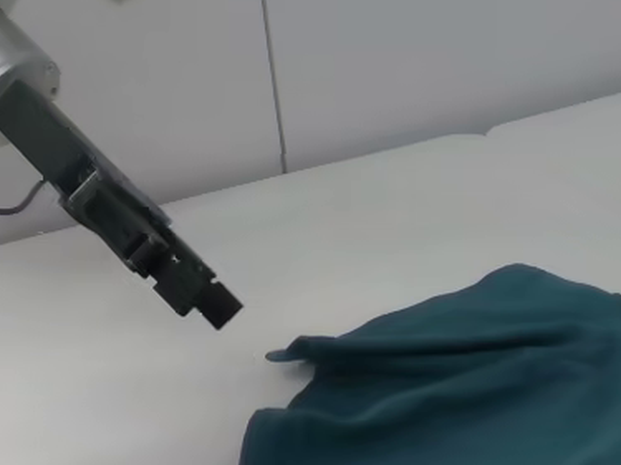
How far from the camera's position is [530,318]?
59.6cm

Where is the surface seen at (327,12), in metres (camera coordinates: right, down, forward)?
(0.013, -0.182, 0.832)

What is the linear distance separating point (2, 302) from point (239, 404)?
240mm

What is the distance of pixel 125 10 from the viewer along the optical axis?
30.65 inches

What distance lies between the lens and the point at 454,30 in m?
0.875

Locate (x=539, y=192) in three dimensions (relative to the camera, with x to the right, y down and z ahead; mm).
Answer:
(171, -30, 770)

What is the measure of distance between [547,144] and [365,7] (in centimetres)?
19.1

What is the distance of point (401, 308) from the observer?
63.9 cm

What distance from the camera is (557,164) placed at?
81.5cm

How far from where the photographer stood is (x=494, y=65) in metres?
0.901

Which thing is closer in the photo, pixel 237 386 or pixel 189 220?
pixel 237 386

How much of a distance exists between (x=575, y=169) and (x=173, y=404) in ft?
1.297

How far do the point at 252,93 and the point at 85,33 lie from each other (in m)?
0.147

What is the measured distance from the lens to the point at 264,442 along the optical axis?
515 mm

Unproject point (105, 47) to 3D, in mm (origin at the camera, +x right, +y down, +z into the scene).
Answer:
(-162, -147, 786)

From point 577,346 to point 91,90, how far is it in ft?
1.424

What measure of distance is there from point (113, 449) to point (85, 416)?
41 mm

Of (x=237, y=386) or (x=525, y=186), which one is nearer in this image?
(x=237, y=386)

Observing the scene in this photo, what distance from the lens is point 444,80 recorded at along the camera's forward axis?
891 mm

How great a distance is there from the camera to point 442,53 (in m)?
0.880

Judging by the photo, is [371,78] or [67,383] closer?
[67,383]
